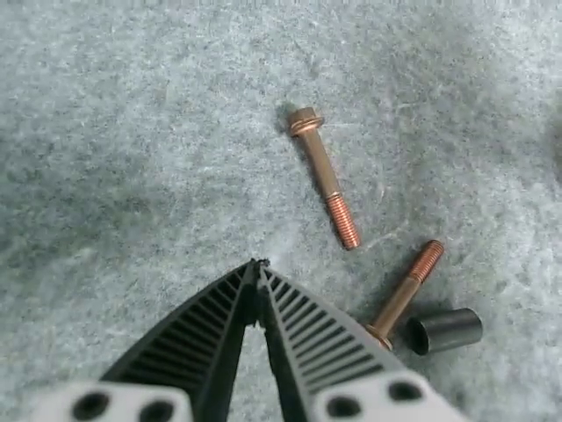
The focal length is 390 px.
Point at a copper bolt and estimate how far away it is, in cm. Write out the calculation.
Pixel: (305, 122)
Endpoints: (301, 109), (342, 243)
Size in the image = sqrt((342 - 301)^2 + (243 - 109)^2) = 140 px
True size ≈ 7.0 cm
Depth = focal length * true size / size in the image = 390 * 7.0 / 140 = 19.5 cm
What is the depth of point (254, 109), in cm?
20.7
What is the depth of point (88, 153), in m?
0.176
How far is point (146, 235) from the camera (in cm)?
17.5
